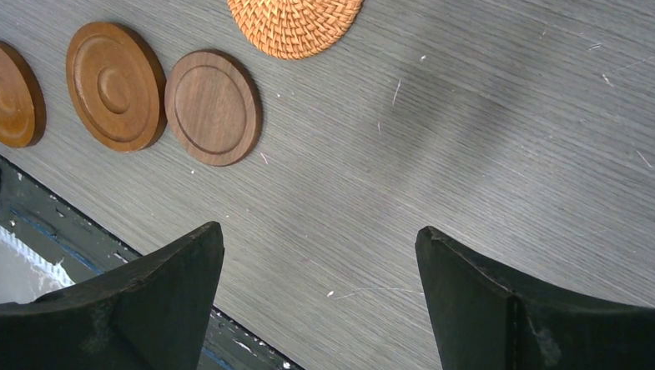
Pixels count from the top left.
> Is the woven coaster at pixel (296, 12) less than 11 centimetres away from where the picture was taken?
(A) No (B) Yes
A
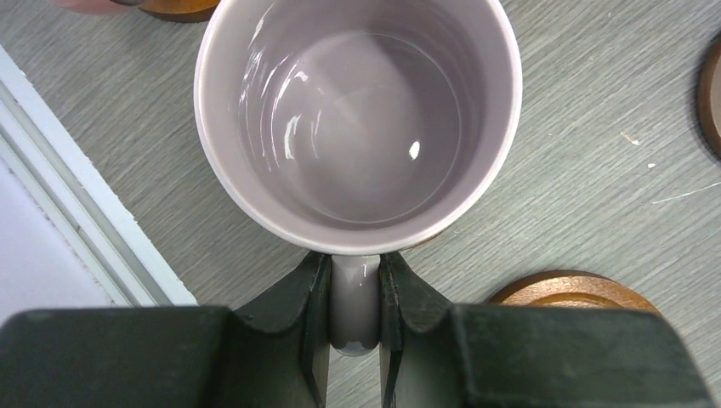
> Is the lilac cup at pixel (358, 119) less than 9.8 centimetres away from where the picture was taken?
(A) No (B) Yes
A
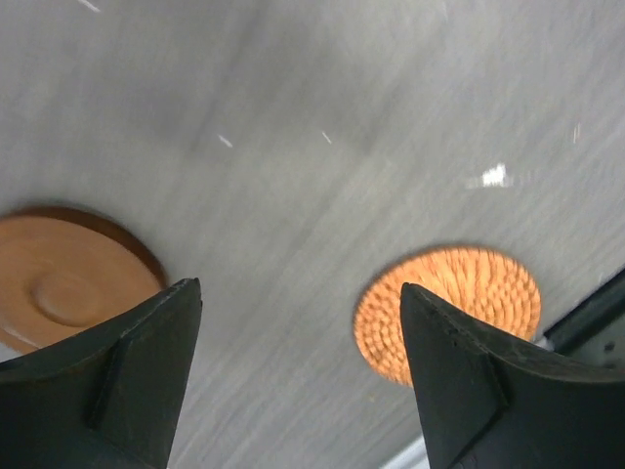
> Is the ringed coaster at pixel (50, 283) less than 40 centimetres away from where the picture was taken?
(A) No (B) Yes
B
